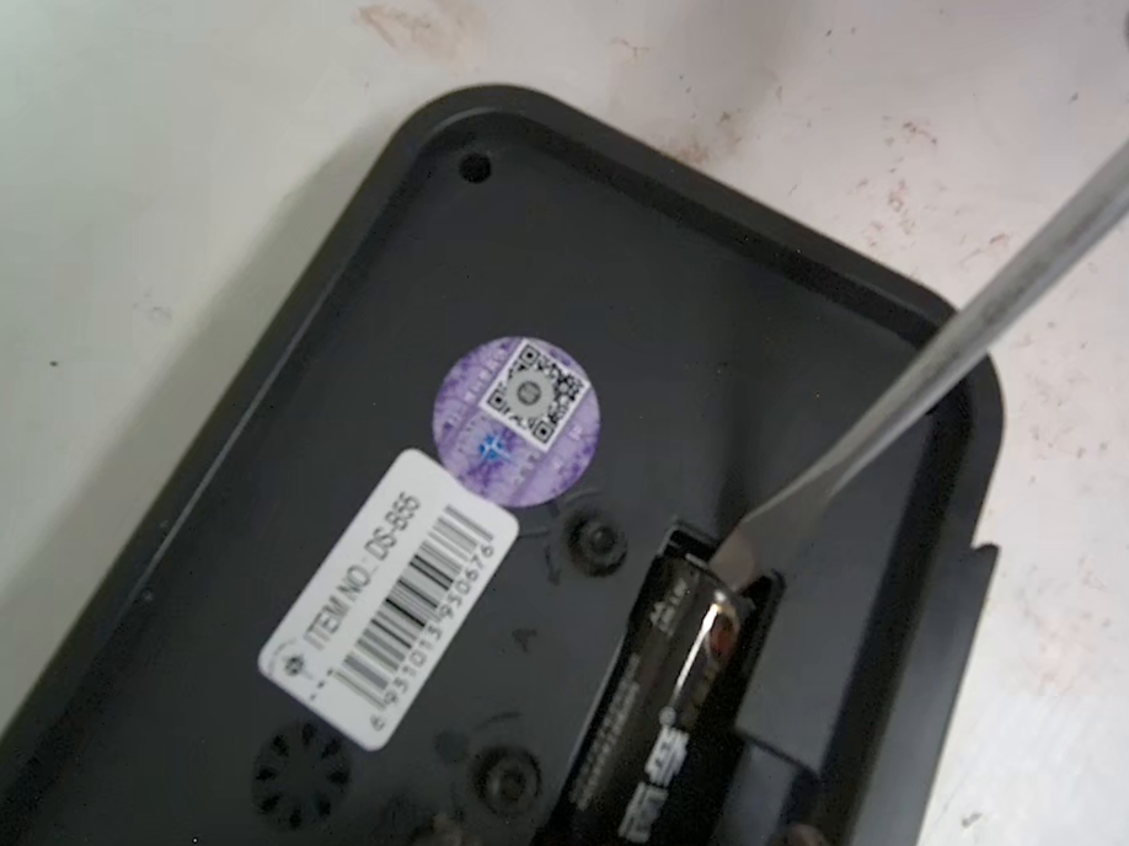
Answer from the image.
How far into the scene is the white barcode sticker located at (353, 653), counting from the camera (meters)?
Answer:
0.105 m
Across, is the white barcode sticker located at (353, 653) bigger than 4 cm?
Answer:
no
